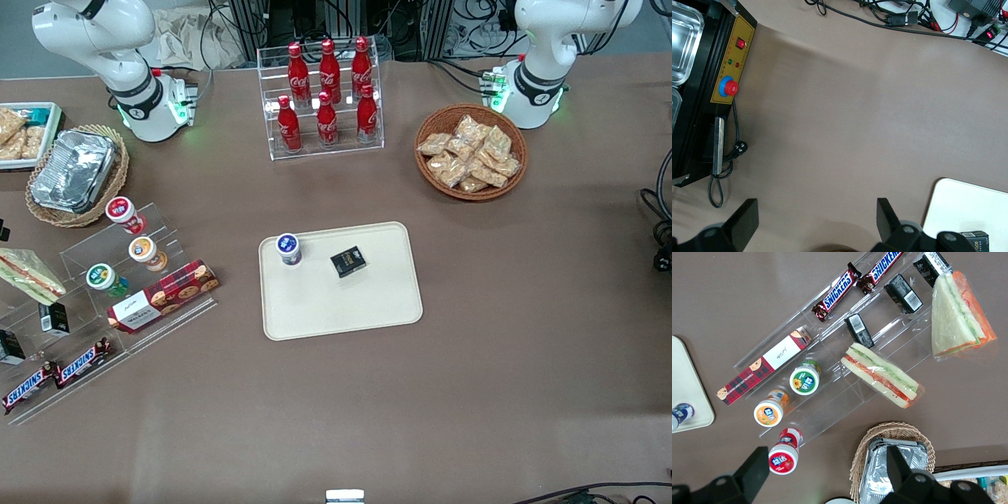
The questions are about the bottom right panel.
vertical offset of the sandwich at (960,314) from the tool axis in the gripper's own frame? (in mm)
130 millimetres up
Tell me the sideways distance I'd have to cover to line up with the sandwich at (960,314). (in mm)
188 millimetres right
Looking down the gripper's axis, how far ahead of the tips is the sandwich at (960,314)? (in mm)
168 millimetres
